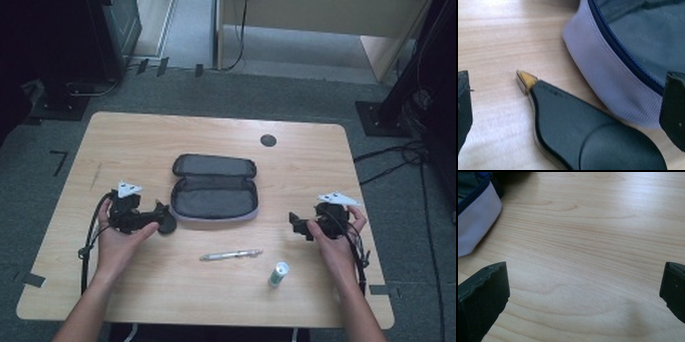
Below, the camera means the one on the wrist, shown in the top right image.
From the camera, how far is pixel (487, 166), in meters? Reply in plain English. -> In camera coordinates, pixel (487, 166) has a depth of 0.125 m.
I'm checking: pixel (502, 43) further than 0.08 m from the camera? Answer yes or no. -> yes
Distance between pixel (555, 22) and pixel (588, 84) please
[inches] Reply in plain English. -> The real-world distance between pixel (555, 22) and pixel (588, 84) is approximately 2.2 in.
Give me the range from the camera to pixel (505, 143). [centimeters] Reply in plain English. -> The estimated depth of pixel (505, 143) from the camera is 13.3 cm.
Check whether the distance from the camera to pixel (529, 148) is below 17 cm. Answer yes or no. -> yes
